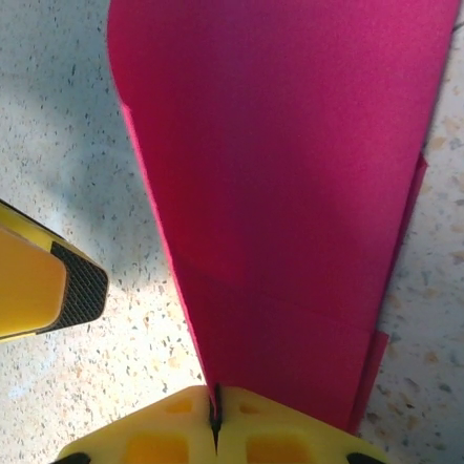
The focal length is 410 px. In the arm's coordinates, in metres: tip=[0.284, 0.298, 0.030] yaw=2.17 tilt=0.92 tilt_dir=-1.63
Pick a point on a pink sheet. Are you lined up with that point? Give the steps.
Pink sheet: pixel (276, 114)
Going straight down, the gripper lands at: (279, 389)
Offset right in the image: about 0.009 m
Offset up in the image: about 0.069 m
Image right, in the arm's axes = (cos(yaw), sin(yaw)) = (cos(2.17), sin(2.17)) = (-0.564, 0.826)
Image up, in the arm's axes = (-sin(yaw), cos(yaw)) = (-0.826, -0.564)
Move = offset right * image right + offset up * image up = 0.009 * (-0.564, 0.826) + 0.069 * (-0.826, -0.564) = (-0.062, -0.031) m
New position = tip + move = (0.284, 0.298) + (-0.062, -0.031) = (0.222, 0.267) m
Length of the move = sqrt((-0.062)^2 + (-0.031)^2) = 0.069 m
Lined up (within 0.02 m)? 0.069 >= 0.02, so no
